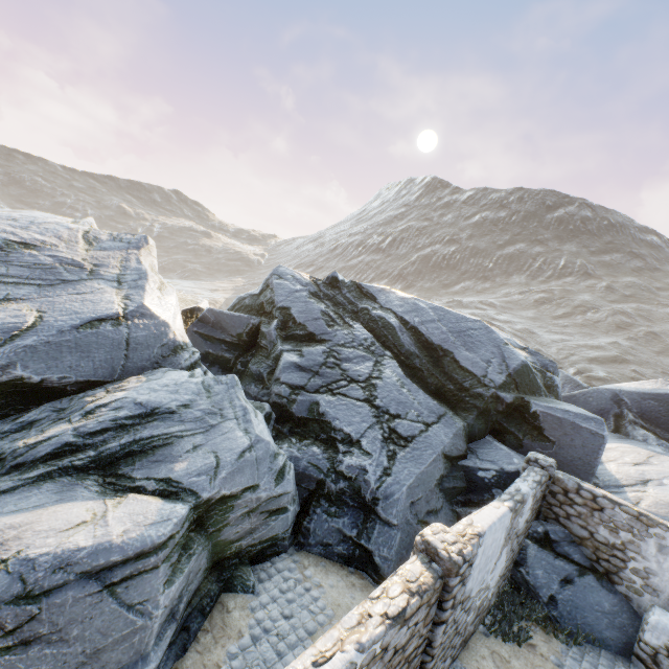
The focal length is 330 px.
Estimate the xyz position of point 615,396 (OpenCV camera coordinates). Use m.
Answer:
(13.32, 2.95, 15.88)

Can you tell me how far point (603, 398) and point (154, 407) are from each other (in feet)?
62.7

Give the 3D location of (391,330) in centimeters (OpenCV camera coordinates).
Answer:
(233, -15, 1370)

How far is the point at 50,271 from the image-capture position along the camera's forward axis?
434 inches

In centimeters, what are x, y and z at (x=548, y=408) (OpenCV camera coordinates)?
(729, 251, 1141)

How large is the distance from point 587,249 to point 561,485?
82.9 meters

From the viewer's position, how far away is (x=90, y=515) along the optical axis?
18.3 ft

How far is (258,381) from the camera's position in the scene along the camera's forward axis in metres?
13.1

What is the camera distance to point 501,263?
242ft

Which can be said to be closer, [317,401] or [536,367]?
[317,401]

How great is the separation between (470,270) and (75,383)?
77.6 m

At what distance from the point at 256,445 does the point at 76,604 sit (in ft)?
12.2

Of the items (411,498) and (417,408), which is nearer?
(411,498)

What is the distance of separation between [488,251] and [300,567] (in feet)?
269

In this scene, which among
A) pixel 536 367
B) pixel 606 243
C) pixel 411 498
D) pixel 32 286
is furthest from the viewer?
pixel 606 243

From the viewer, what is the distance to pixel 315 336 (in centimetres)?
1280

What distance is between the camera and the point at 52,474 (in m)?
6.43

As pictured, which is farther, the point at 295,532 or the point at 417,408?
the point at 417,408

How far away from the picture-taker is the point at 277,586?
7426mm

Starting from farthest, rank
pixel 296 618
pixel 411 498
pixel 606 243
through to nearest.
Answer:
pixel 606 243 > pixel 411 498 > pixel 296 618

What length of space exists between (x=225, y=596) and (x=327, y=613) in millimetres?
2179

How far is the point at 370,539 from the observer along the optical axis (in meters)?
8.30

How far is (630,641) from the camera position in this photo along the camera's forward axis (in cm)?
770
